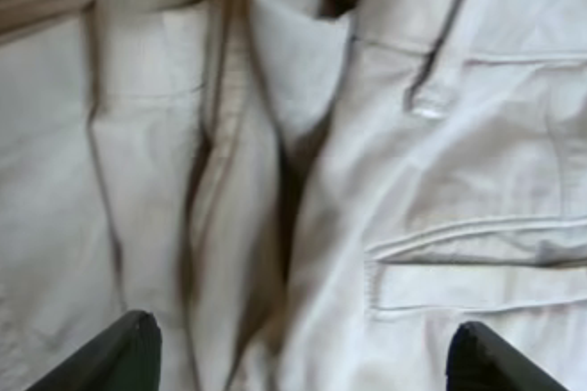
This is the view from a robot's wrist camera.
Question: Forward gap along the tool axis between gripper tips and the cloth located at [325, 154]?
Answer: 67 millimeters

